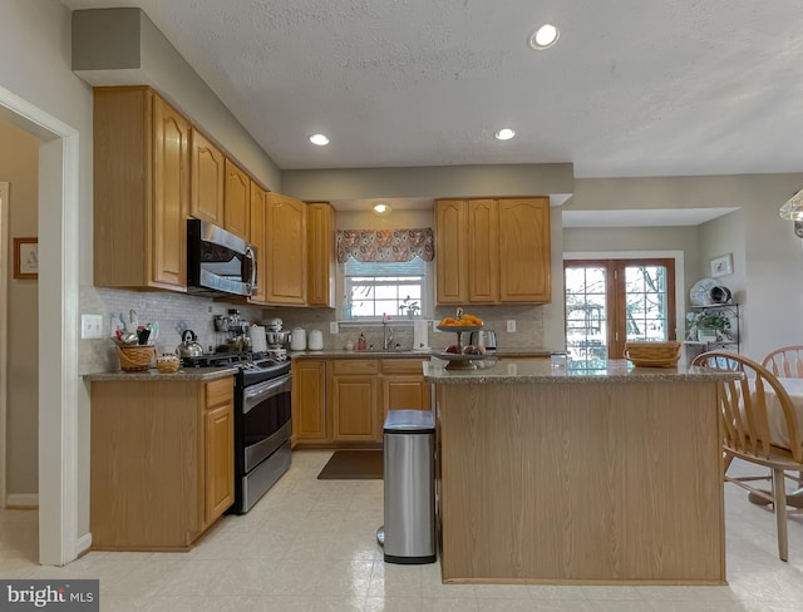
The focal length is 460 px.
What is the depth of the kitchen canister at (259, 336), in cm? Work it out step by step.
Edge pixels: (255, 324), (257, 352)
Real size ≈ 24.7 cm
Apparent size = √((257 - 255)² + (352 - 324)²) = 28 px
Depth = focal length × real size / apparent size = 460 × 24.7 / 28 = 405.8 cm
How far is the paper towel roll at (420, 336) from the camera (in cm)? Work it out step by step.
Edge pixels: (421, 318), (420, 350)
Real size ≈ 32.1 cm
Apparent size = √((421 - 420)² + (350 - 318)²) = 32 px
Depth = focal length × real size / apparent size = 460 × 32.1 / 32 = 461.4 cm
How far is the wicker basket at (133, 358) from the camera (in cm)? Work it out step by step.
Edge pixels: (117, 355), (155, 355)
Real size ≈ 19.7 cm
Apparent size = 155 - 117 = 38 px
Depth = focal length × real size / apparent size = 460 × 19.7 / 38 = 238.5 cm
